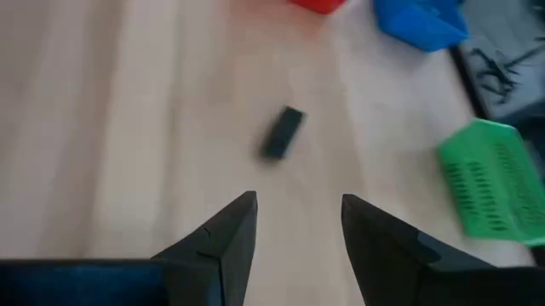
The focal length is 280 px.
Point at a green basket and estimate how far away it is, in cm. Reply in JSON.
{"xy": [489, 169], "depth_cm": 31.4}
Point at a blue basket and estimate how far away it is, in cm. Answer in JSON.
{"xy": [424, 22], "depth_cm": 41.3}
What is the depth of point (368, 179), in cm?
29.2
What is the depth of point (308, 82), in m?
0.304
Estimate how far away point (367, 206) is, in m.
0.091
